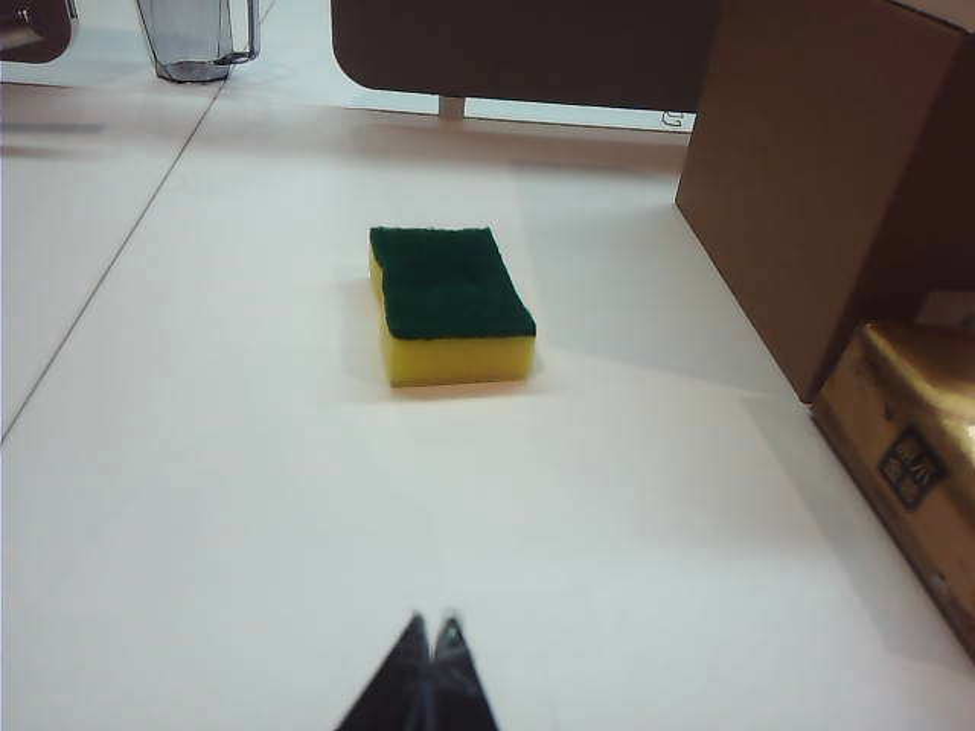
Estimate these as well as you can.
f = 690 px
Lining my fingers up with the gold-edged tissue pack takes a sideways move of 168 mm right.
Seen from the gripper's frame, the fingertips reach the brown cardboard box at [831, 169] by moving 162 mm right, 2 mm up and 267 mm forward.
Measured at the fingertips, my distance to the sponge is 248 mm.
Projected onto the approach axis, the distance from the fingertips to the gold-edged tissue pack comes to 156 mm.
